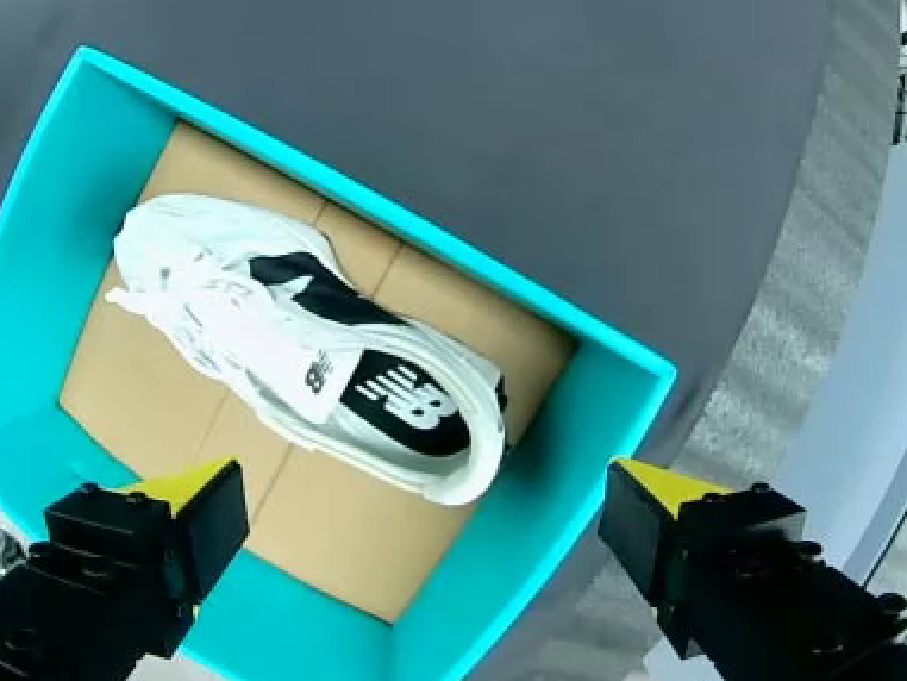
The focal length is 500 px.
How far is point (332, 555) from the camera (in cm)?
35.4
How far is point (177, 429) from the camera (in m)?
0.356
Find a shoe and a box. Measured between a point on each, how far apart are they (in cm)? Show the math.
Shoe: pixel (244, 286), depth ≈ 26.2 cm
Box: pixel (365, 675), depth ≈ 27.7 cm
Gap across the image ≈ 28.7 cm
Depth gap = 27.7 - 26.2 = 1.5 cm
Distance = sqrt(gap across the image^2 + depth gap^2) = sqrt(28.7^2 + 1.5^2) = 28.7 cm
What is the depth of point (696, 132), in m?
0.359
